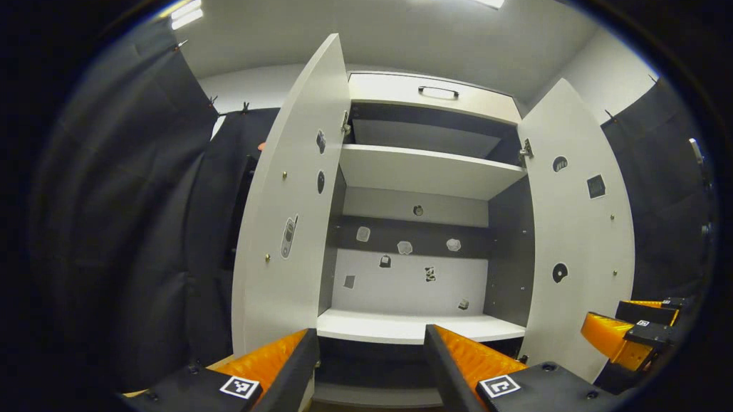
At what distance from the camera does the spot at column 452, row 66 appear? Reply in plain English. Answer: Its depth is about 1820 millimetres.
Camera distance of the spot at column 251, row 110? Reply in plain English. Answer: Maybe 1210 millimetres.
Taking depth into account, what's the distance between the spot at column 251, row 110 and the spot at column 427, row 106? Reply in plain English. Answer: 1156 millimetres
